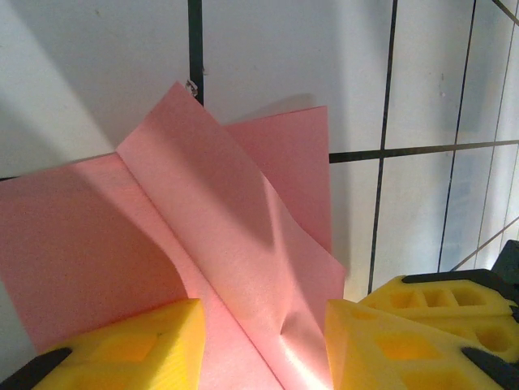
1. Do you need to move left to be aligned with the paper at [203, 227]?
Yes.
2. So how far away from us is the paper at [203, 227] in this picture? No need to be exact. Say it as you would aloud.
Nine centimetres.
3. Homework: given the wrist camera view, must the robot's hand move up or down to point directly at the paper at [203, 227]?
Up.
